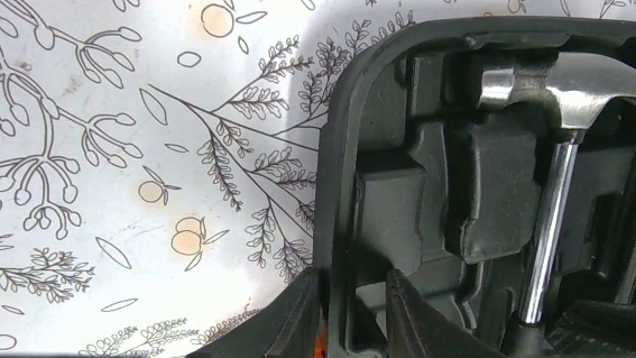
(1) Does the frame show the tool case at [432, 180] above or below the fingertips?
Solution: Above
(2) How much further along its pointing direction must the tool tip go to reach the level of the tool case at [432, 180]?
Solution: About 2.7 cm
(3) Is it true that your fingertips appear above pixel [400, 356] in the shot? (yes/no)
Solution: Yes
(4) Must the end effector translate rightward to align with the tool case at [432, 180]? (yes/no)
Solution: Yes
